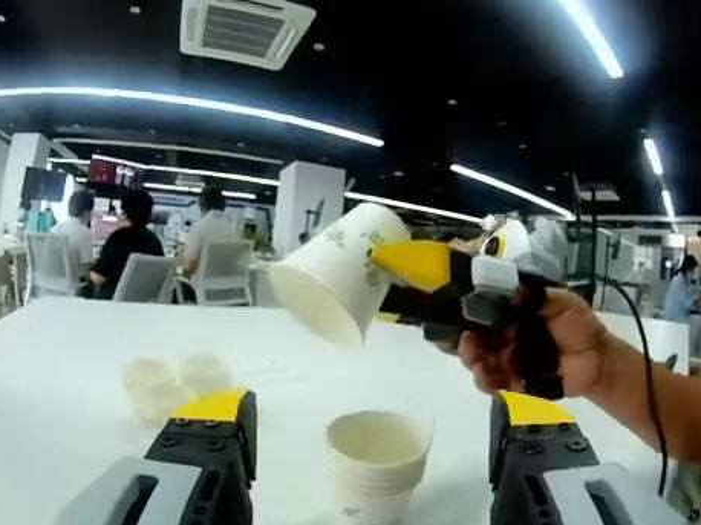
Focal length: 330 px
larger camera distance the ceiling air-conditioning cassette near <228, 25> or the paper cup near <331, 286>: The ceiling air-conditioning cassette
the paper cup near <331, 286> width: 59mm
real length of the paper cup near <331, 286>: 92mm
